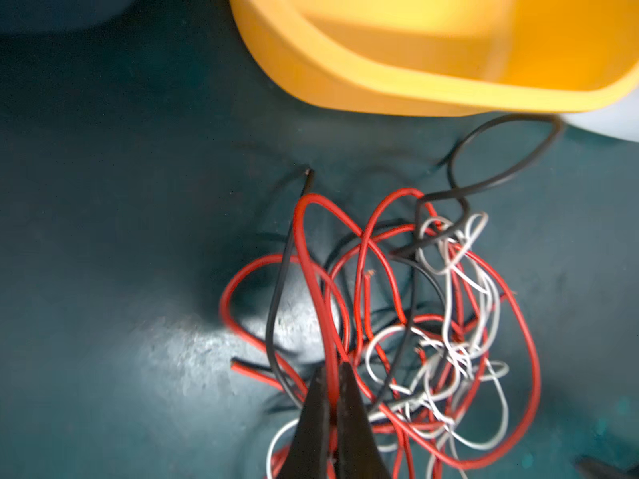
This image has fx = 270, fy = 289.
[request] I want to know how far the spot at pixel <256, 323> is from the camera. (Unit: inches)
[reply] 5.3 in
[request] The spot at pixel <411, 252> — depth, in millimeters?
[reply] 146 mm
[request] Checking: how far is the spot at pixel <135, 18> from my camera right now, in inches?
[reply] 4.0 in
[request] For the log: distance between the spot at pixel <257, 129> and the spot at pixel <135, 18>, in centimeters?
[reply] 5.6 cm
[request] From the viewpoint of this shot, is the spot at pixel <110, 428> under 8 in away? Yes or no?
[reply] yes
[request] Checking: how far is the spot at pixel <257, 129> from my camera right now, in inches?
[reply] 4.7 in
